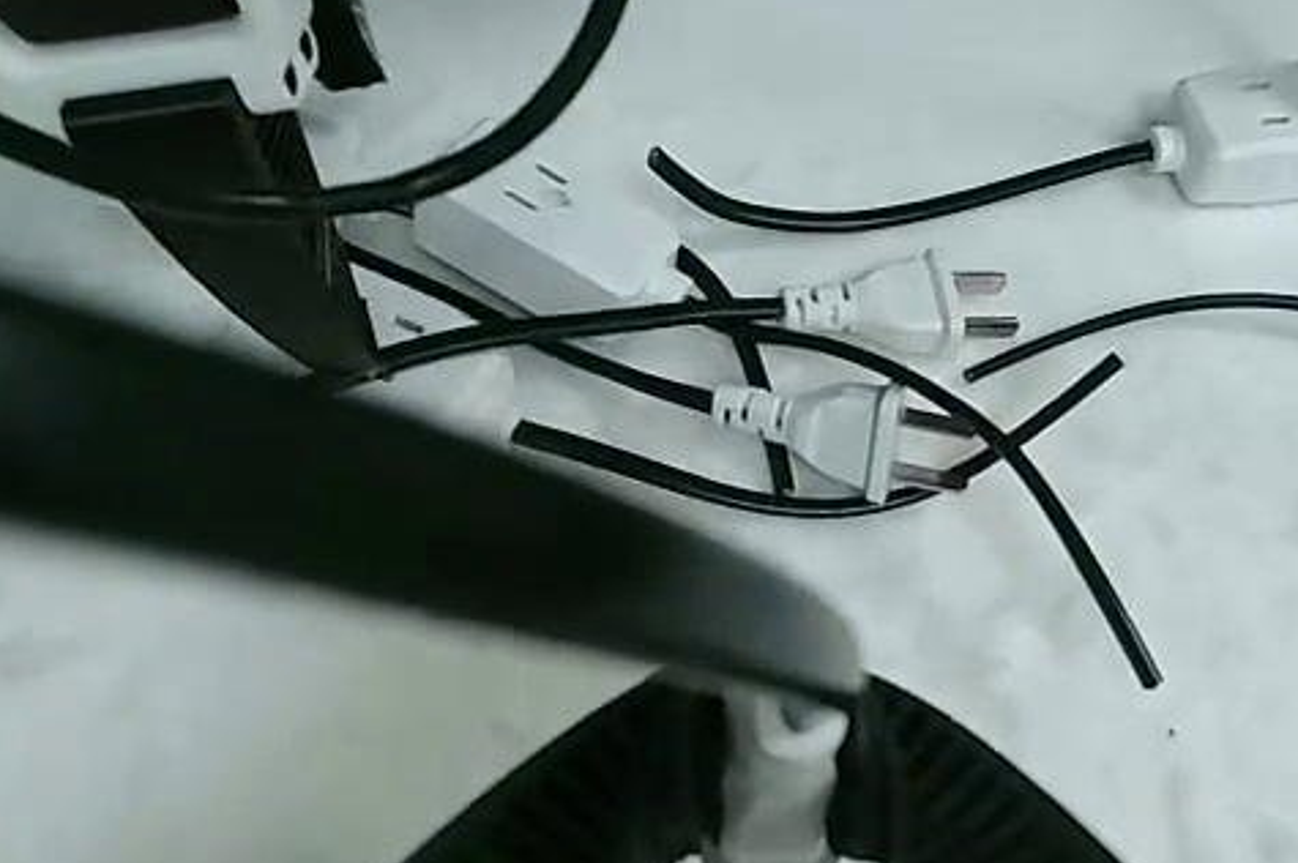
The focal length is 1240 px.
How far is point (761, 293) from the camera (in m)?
0.28
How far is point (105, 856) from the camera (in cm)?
21.2
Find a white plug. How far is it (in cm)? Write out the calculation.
Position in the image: (771, 793)
Edge pixels: (723, 786), (831, 801)
Span in pixels = sqrt((831 - 723)^2 + (801 - 786)^2) = 109 px
Real span: about 1.1 cm
Distance = focal length * real span / span in pixels = 1240 * 1.1 / 109 = 12.5 cm
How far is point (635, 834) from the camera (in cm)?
10.6
